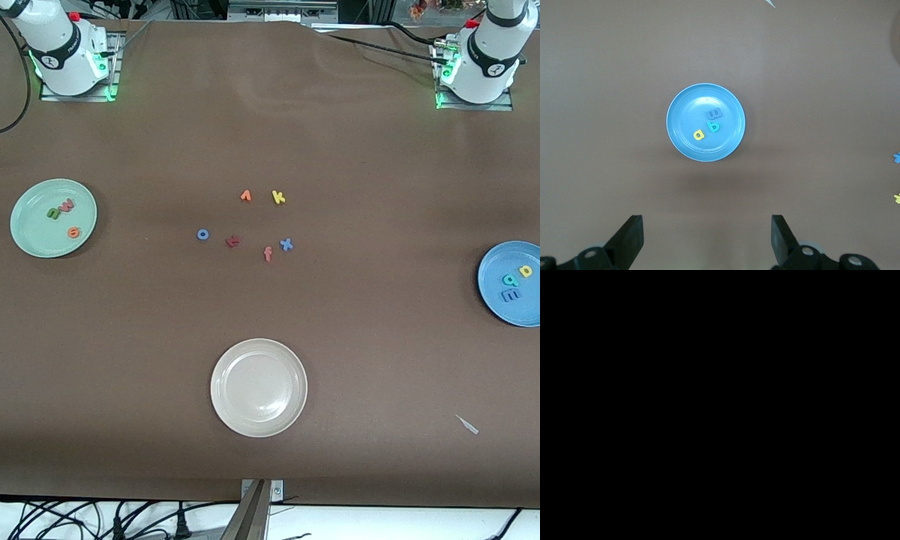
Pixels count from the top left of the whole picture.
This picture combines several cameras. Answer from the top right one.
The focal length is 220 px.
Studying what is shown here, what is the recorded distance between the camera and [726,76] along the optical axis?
0.55m

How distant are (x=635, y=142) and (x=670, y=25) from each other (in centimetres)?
30.8

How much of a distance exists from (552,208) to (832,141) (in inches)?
31.44

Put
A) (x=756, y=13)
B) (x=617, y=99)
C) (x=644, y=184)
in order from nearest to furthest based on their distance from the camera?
(x=756, y=13) < (x=617, y=99) < (x=644, y=184)

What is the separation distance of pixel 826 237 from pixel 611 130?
0.67m

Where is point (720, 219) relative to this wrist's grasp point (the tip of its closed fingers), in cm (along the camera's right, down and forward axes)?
(0.6, 16.9, 45.3)

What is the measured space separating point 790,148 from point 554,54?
2.125ft

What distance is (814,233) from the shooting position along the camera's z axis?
0.62 m

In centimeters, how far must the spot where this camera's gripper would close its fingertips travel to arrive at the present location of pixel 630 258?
5.7

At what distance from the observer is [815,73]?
21.55 inches

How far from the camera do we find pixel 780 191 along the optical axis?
602mm

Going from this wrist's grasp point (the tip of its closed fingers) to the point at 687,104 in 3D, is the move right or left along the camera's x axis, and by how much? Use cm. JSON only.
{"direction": "left", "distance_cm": 7.8}

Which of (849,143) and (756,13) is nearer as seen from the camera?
(756,13)

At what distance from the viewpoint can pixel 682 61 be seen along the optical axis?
1.782 ft

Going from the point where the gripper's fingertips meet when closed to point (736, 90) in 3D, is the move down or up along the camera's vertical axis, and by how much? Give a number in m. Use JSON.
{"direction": "up", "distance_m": 0.181}

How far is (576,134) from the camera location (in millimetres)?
576

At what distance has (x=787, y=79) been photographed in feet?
1.81

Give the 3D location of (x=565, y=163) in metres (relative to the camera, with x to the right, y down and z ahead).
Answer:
(-0.425, 0.071, 0.590)

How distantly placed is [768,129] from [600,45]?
1.556 feet

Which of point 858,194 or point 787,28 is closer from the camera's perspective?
point 787,28

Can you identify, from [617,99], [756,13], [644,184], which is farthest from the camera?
[644,184]

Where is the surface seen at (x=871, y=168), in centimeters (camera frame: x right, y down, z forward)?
(41.0, 8.6, 59.1)

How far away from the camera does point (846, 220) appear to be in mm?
617

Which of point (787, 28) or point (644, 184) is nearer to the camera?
point (787, 28)

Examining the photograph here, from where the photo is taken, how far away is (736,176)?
1.952 ft

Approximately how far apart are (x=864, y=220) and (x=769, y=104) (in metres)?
0.43

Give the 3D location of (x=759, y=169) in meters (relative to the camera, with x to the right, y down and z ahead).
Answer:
(0.101, 0.087, 0.591)
